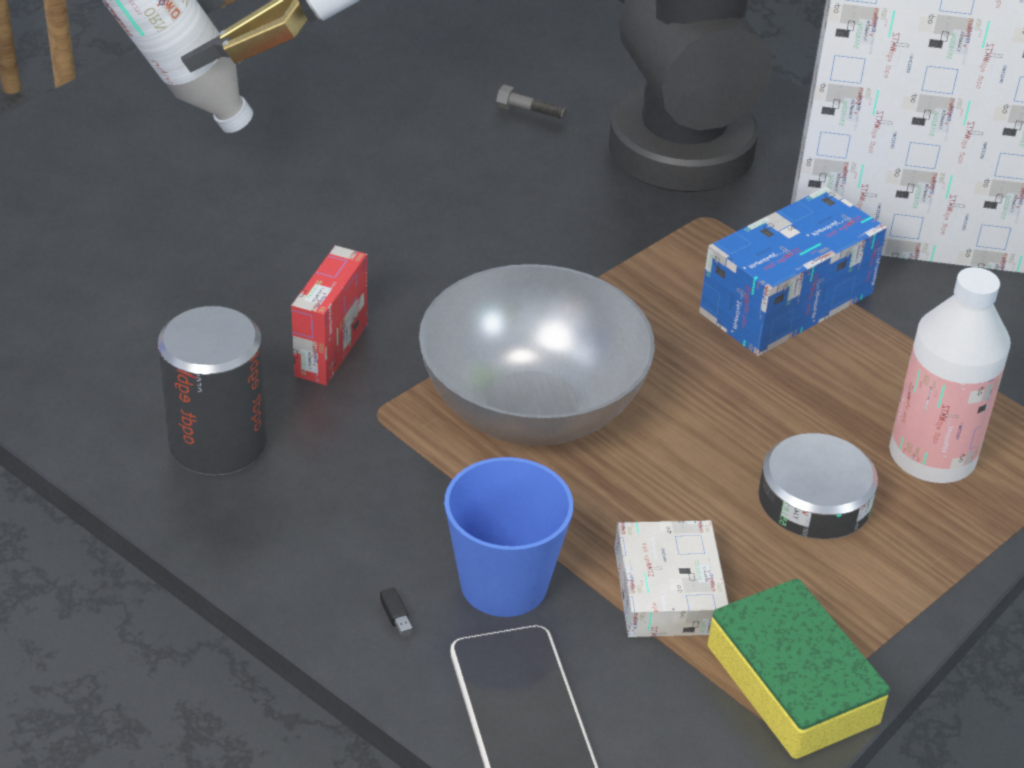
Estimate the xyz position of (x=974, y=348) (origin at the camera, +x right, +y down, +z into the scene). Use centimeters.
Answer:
(33.3, -2.6, 137.8)

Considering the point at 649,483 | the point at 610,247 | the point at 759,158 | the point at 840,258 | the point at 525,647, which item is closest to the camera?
the point at 525,647

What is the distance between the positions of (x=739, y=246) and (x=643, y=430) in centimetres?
18.0

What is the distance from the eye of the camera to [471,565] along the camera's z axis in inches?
51.46

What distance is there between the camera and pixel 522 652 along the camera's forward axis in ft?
4.29

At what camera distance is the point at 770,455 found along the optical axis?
142.4 centimetres

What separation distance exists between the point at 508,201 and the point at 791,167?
270 mm

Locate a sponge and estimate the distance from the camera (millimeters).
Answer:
(797, 667), 1270 millimeters

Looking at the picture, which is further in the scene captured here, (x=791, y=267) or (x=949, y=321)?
(x=791, y=267)

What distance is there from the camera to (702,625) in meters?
1.33

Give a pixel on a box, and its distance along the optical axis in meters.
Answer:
[669, 577], 1.338 meters

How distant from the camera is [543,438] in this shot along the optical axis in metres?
1.42

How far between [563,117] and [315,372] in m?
0.43

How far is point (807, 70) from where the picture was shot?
3.06 m

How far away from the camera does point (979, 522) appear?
143.0 cm

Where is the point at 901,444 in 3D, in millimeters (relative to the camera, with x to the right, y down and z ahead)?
(297, 46, 1460)

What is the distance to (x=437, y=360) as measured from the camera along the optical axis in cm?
148.3

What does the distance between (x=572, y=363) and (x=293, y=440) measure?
233 mm
